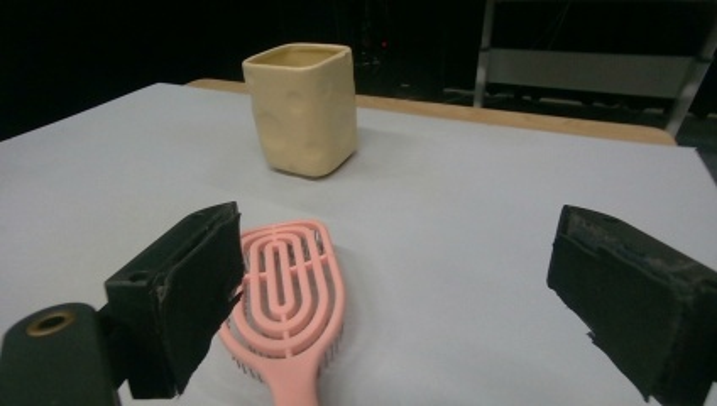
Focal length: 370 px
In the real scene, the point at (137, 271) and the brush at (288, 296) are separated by 6.0 inches, point to point.
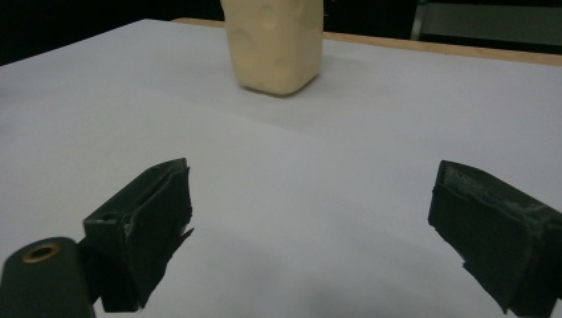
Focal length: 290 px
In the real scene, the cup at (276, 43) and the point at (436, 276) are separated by 8.8 inches, point to point.
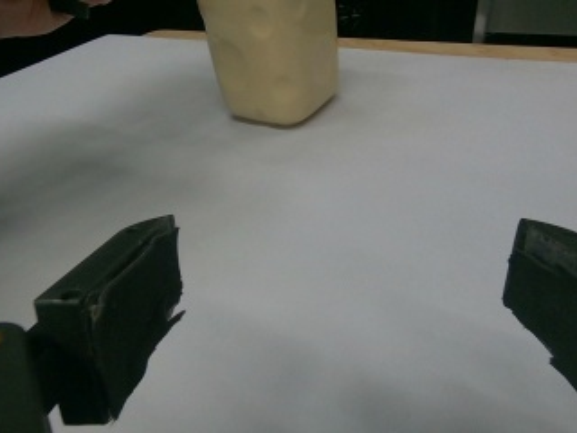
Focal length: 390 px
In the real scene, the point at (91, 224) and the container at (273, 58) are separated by 6.5 inches, point to point.
